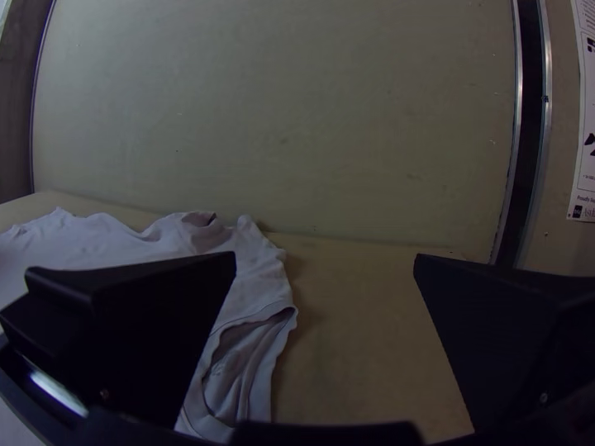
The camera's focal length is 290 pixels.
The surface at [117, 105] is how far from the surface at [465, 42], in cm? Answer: Just about 84.6 cm.
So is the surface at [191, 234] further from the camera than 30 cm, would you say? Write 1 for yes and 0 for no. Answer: 1
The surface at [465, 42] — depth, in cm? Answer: About 42.8 cm from the camera.
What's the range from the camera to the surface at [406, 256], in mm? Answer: 492 mm from the camera.
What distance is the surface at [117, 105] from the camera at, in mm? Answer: Its depth is about 585 mm.
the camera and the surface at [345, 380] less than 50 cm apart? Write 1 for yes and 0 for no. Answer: 1
